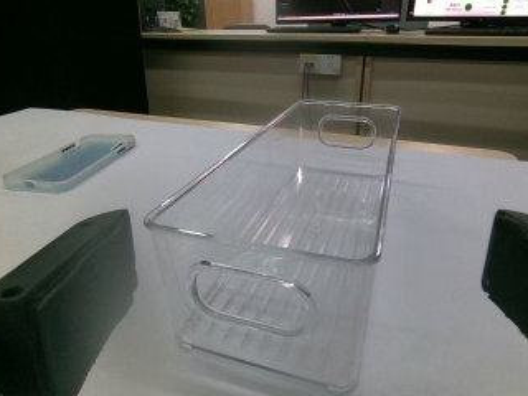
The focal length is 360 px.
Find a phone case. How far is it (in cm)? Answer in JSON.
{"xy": [71, 162], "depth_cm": 41.3}
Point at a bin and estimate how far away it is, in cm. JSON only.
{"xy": [289, 240], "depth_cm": 27.1}
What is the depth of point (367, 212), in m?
0.31
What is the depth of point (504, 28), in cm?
143.6
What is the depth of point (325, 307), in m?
0.14
